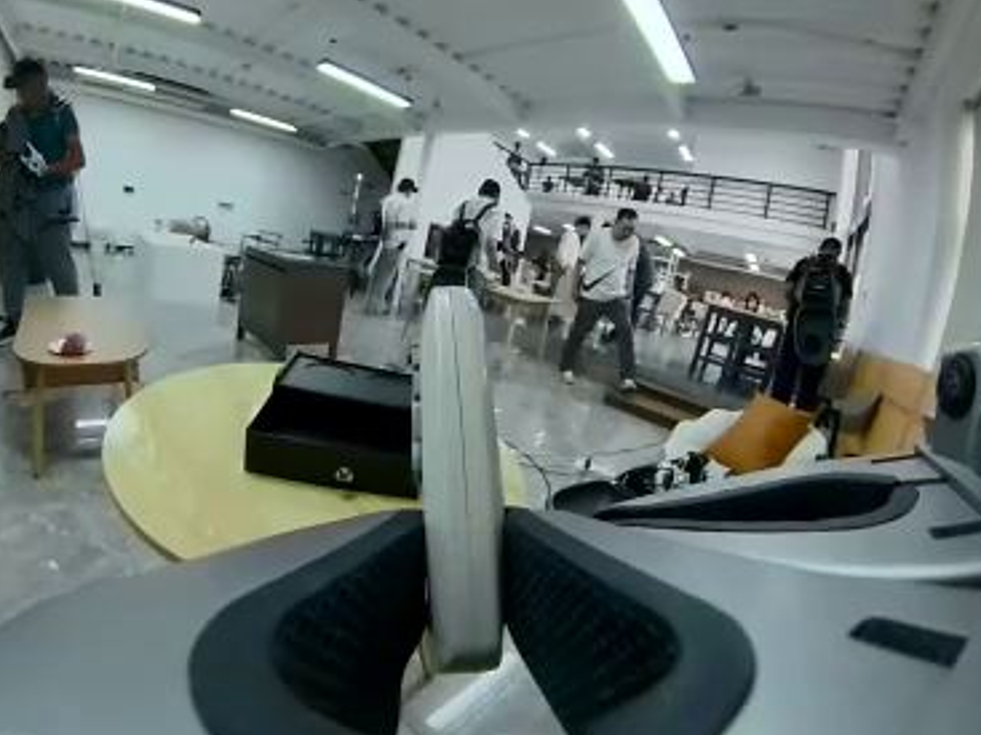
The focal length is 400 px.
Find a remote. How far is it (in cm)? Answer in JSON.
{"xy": [458, 450], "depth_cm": 10.3}
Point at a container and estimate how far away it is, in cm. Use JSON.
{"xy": [332, 428], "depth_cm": 61.3}
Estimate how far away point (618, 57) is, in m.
3.267
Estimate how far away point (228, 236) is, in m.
5.136
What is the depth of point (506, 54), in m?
3.708
